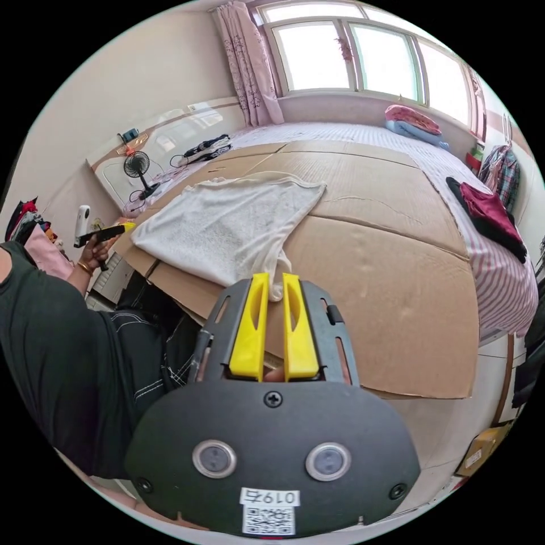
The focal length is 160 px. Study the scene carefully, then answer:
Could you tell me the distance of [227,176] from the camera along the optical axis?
76.7 cm

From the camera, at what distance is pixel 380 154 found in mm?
680

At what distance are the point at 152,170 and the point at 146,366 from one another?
209.8 cm

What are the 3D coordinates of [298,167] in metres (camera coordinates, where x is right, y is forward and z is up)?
(0.118, 0.642, 0.514)

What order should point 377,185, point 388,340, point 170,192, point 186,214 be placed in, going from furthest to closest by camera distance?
point 170,192, point 186,214, point 377,185, point 388,340

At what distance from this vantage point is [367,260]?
30.8 cm

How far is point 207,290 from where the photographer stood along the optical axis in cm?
34.9

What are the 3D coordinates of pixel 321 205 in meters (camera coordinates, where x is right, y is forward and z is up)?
(0.142, 0.439, 0.217)

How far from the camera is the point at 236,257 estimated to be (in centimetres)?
38.1

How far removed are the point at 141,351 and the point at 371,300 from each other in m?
0.584

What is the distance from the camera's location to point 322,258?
1.095ft

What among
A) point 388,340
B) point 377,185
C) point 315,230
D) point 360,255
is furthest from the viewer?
point 377,185

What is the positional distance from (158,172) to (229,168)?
1.331 meters

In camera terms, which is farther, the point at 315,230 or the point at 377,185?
the point at 377,185

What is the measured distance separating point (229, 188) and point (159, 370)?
720 millimetres

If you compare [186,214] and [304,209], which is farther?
[186,214]

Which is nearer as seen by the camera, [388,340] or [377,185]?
[388,340]

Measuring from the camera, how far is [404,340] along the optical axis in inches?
8.31

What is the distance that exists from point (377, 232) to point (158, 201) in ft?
4.122

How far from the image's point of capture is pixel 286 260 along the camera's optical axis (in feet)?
1.117

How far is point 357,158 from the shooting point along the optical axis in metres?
0.649

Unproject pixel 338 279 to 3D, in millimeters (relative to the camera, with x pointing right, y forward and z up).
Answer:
(127, 301, -2)

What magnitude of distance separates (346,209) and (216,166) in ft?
3.601
